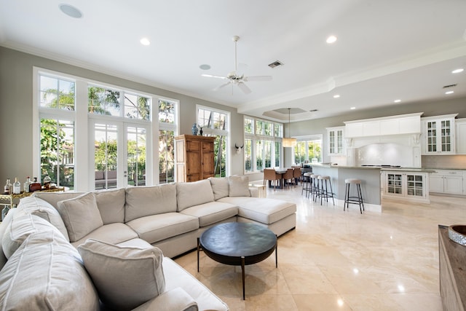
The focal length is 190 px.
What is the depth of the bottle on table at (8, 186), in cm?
307.8
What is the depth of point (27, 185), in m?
3.16
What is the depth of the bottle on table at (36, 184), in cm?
318.9
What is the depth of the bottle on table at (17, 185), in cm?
305.5
